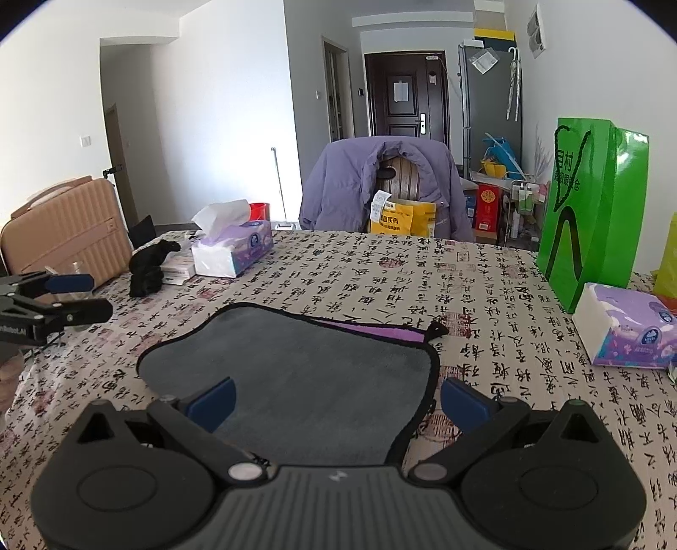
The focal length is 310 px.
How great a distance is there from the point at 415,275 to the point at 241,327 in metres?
0.27

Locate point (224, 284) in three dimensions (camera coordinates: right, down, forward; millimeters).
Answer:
(-197, -37, 514)

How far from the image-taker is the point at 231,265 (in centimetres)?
51.2

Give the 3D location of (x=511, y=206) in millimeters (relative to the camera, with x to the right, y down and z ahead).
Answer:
(1050, -607, 1659)

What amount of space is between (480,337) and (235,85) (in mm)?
3171

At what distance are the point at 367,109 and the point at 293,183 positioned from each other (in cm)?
233.7

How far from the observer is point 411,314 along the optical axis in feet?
1.30

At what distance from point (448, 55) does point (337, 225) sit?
13.574ft

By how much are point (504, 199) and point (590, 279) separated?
1.58 metres

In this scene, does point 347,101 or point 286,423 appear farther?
point 347,101

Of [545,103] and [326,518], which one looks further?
[545,103]

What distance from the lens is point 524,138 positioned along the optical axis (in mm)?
2091

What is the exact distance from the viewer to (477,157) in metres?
2.52

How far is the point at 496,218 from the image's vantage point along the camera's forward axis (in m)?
1.71

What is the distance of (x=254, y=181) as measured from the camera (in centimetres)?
291.4

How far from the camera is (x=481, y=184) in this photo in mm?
1644

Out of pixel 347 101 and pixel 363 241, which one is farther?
pixel 347 101

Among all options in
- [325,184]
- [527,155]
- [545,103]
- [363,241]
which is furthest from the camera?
[527,155]

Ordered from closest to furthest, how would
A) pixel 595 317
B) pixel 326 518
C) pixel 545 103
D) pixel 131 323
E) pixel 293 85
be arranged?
pixel 326 518
pixel 595 317
pixel 131 323
pixel 545 103
pixel 293 85

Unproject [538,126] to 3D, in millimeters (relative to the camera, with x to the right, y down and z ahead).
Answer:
(1435, -1301, 1669)

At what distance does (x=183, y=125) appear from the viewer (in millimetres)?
2755

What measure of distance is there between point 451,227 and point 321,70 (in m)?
2.93

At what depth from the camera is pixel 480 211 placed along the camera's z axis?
170.0 centimetres
